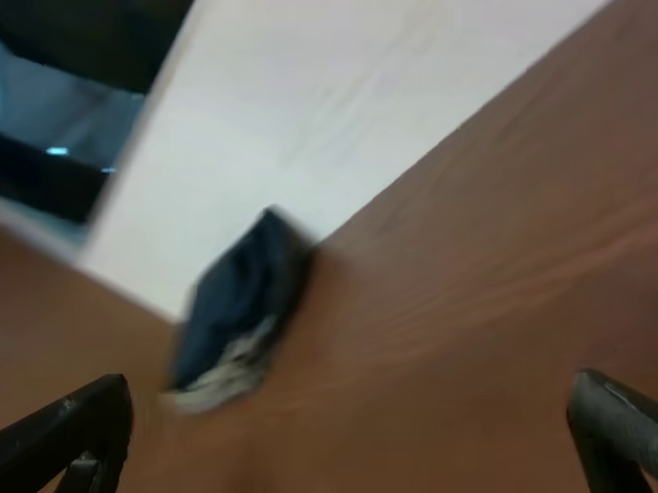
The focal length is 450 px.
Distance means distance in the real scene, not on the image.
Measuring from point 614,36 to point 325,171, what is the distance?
403mm

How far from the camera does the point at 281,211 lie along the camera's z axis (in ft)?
2.530

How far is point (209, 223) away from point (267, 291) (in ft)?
0.731

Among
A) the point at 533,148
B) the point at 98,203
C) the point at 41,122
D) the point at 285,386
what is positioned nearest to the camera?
the point at 533,148

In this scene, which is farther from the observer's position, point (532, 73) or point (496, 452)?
point (532, 73)

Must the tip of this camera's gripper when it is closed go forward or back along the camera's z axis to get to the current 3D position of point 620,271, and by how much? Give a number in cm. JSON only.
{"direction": "forward", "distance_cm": 16.4}

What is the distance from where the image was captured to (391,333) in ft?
1.425

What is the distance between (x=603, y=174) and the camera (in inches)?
12.40

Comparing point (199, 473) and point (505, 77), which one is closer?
point (505, 77)

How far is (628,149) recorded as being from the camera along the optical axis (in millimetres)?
307

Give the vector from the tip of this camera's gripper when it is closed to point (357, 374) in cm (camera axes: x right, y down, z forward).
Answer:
(2.5, 9.3, 34.7)

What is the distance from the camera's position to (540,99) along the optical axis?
0.446 metres

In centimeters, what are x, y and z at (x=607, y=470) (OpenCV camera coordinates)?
(5.1, 4.1, 7.9)

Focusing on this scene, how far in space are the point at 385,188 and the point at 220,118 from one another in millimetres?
269

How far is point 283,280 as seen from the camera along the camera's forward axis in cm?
70.2

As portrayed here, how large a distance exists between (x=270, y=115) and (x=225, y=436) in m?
0.463

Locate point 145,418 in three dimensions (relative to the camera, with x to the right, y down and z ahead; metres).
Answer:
(-0.385, 0.364, 0.952)

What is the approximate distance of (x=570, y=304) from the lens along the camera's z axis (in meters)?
0.275

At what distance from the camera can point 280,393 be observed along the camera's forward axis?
0.566 metres

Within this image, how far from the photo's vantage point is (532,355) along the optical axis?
0.278 m

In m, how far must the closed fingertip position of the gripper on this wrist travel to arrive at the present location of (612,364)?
0.204

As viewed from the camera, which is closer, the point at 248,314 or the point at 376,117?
the point at 376,117

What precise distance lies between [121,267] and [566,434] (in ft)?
3.215

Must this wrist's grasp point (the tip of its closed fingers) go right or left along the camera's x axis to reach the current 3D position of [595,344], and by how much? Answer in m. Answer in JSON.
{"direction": "right", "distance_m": 0.148}

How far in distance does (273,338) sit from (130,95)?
0.449m

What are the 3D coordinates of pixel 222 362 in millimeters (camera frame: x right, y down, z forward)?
(-164, 180, 699)

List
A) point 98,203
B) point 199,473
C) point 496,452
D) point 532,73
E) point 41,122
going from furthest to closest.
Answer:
1. point 98,203
2. point 41,122
3. point 199,473
4. point 532,73
5. point 496,452
